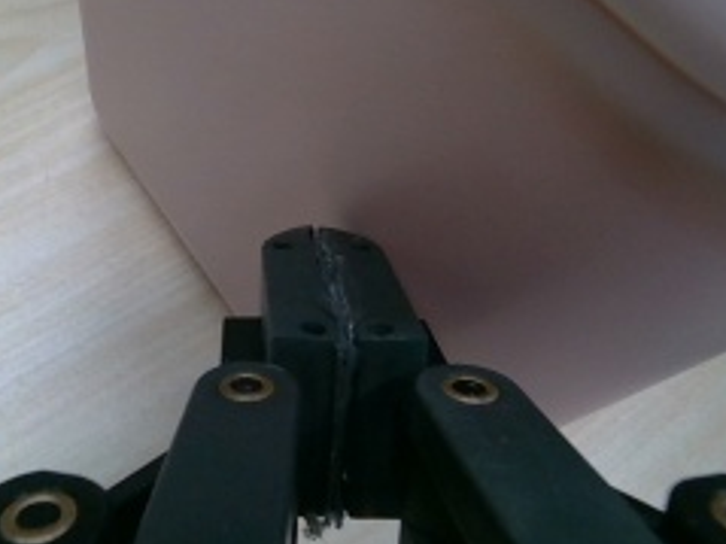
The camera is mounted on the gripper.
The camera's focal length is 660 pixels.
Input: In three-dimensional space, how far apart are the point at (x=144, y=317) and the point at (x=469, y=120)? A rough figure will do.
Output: 115 mm
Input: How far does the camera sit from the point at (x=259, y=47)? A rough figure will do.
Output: 92 mm
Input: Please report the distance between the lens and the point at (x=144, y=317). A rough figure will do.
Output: 163 mm
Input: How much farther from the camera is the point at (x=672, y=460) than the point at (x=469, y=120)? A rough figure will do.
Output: 110 mm
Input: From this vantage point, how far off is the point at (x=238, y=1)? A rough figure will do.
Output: 90 mm
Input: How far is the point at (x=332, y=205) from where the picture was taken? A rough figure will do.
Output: 102 mm
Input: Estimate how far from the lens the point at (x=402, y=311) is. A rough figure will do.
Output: 87 mm
